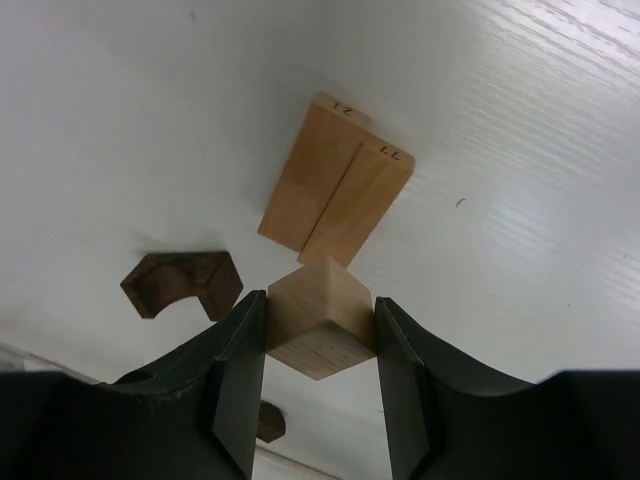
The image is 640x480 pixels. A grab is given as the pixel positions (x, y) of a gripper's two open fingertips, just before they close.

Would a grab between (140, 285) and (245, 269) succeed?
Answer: Yes

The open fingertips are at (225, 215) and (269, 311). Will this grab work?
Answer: No

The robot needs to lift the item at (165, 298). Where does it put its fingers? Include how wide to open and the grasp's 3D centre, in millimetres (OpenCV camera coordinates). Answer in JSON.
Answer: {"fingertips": [[131, 247], [248, 302]], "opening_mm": 79, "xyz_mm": [-84, 19, 240]}

